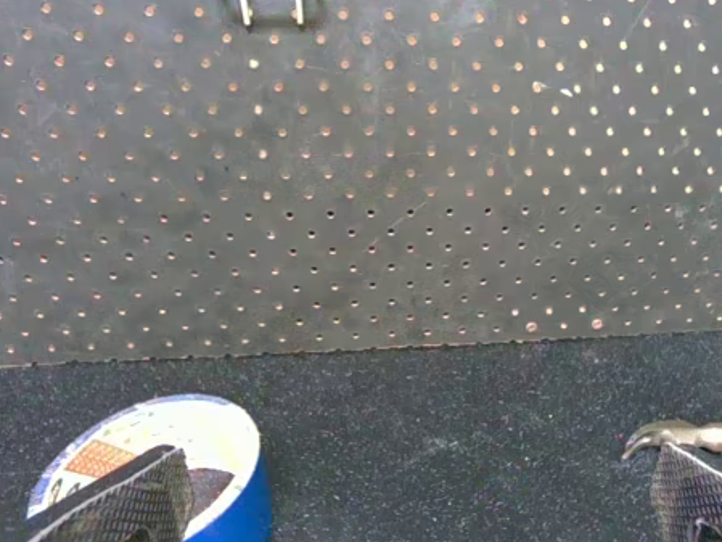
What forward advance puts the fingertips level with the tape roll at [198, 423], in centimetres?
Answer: 13 cm
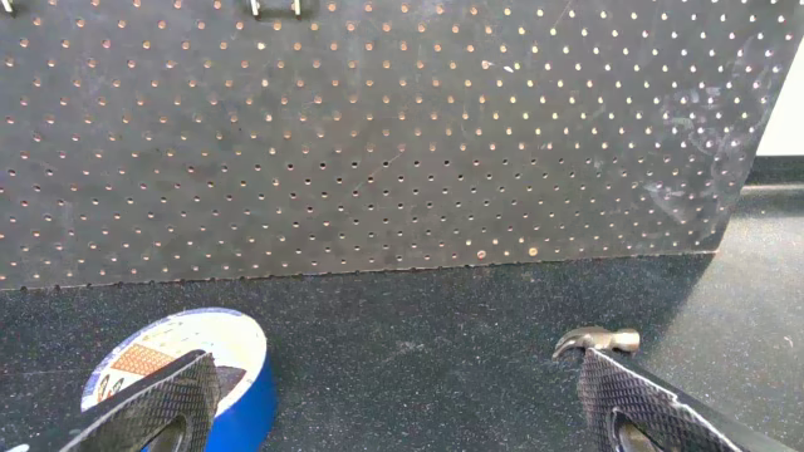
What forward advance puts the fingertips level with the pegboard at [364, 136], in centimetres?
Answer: 25 cm
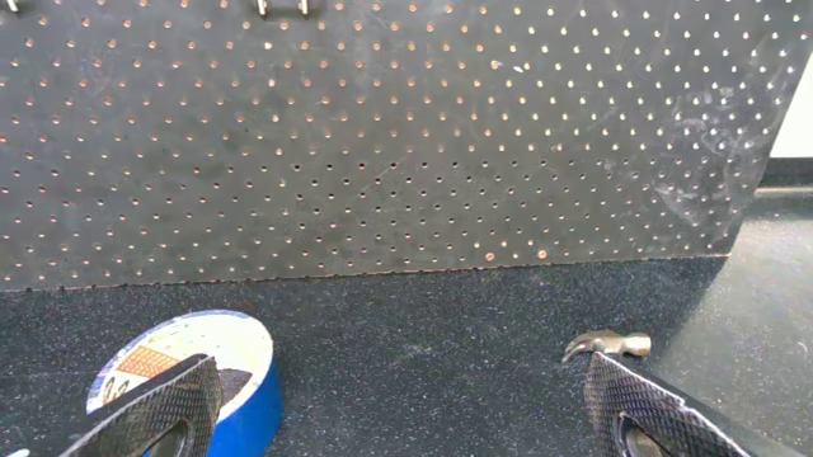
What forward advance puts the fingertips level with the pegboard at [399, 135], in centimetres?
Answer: 25 cm
